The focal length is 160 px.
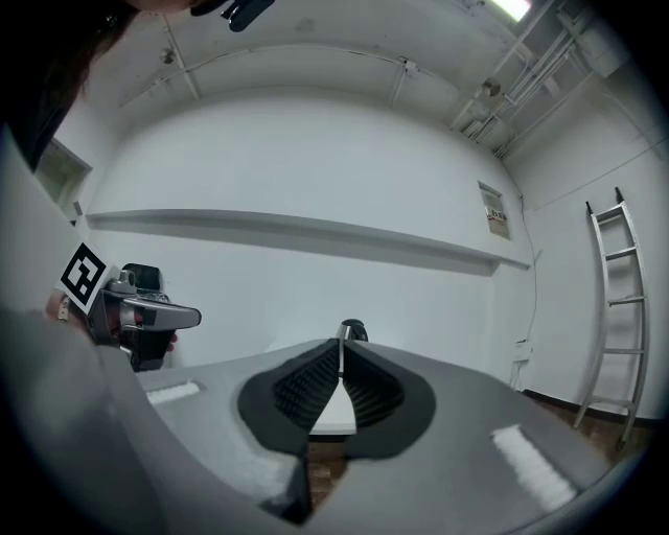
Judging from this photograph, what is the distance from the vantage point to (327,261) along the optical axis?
0.925 m

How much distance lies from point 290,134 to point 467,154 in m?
1.632

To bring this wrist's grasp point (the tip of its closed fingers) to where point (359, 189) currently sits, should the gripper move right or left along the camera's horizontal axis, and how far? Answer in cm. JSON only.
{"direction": "right", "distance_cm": 13.3}

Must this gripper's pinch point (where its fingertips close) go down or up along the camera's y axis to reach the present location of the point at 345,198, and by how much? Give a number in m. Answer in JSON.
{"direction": "up", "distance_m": 0.417}

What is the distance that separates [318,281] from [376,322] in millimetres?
424

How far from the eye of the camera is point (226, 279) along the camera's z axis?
836 millimetres

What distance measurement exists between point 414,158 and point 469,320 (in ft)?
4.207

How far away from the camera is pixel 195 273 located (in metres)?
0.815

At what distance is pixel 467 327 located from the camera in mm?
943

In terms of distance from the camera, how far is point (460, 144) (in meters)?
1.104

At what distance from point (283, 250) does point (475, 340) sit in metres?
1.558

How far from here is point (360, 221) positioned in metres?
0.812

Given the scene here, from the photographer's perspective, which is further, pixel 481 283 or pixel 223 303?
pixel 481 283

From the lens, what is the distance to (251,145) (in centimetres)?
83.8

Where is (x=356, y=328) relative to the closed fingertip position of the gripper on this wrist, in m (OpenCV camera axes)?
(0.079, 0.180, 0.436)

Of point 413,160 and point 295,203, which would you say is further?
point 413,160

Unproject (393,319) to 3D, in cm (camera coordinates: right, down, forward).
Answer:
(34.5, 33.7, 90.3)

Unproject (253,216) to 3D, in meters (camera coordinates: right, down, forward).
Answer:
(-0.481, -0.273, 0.826)

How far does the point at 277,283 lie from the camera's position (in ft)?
2.855

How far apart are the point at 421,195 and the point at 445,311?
0.801 meters

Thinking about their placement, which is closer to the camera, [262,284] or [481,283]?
[262,284]

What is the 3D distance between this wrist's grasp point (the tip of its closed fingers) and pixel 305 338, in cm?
83.9

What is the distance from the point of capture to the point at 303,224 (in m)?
0.874

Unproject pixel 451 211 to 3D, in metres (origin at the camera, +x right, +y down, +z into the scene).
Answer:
(0.775, -0.358, 0.907)

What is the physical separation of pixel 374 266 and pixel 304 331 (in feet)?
1.849
